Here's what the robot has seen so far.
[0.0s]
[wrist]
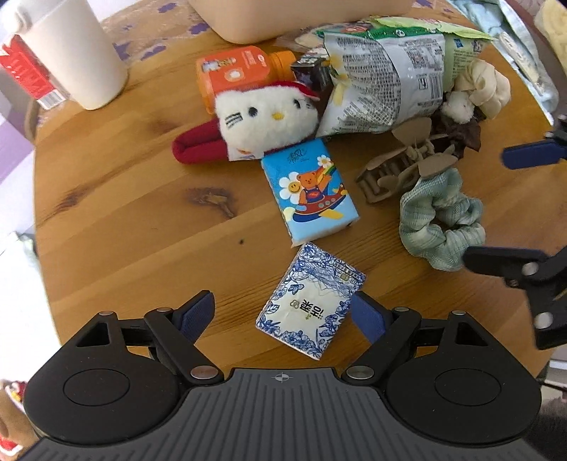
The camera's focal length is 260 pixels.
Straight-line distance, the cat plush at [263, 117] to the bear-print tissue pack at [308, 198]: 0.057 m.
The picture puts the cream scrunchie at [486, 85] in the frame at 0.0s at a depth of 0.133 m.
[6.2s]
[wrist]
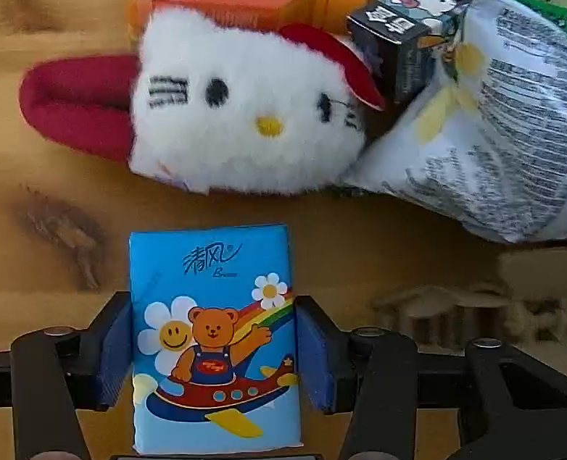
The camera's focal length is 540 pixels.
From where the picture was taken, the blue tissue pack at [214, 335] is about 0.126 m away.
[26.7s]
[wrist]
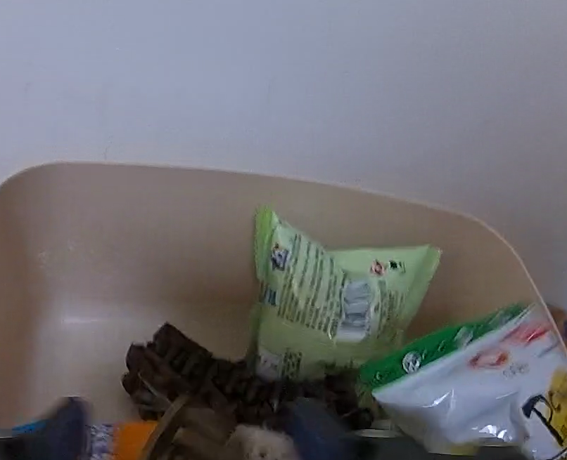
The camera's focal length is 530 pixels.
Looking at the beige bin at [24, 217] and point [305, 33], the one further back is point [305, 33].
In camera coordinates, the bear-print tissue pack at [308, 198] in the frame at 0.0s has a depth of 0.159 m.
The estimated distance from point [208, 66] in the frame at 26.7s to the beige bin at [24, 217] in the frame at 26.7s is 0.117 m.
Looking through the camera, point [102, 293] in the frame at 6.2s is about 0.153 m away.
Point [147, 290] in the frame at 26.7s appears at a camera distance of 0.278 m.
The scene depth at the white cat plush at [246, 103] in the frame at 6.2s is 0.131 m.
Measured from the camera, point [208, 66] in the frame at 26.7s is 0.256 m away.
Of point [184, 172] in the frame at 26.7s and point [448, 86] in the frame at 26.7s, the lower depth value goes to point [184, 172] in the frame at 26.7s.
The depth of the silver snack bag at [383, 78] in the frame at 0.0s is 0.118 m.
